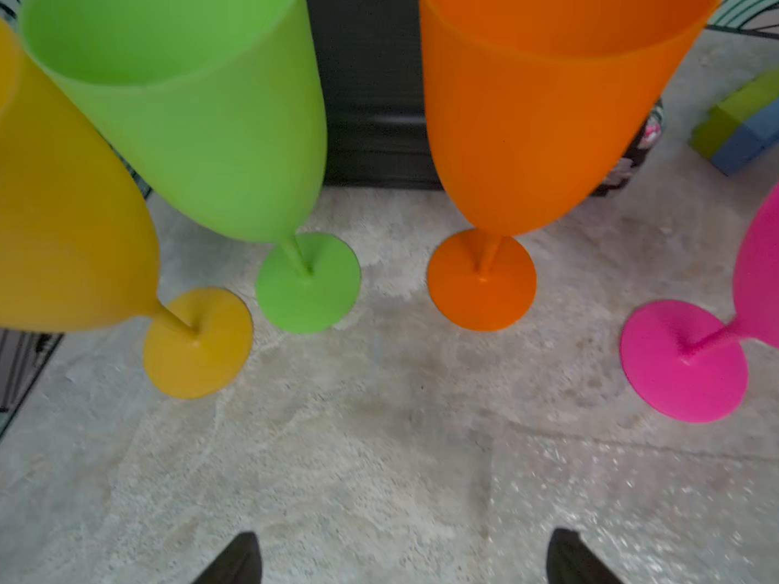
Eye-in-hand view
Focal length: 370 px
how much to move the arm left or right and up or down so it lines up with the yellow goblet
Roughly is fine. Left 0.11 meters / up 0.06 meters.
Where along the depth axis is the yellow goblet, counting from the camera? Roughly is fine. ~0.11 meters.
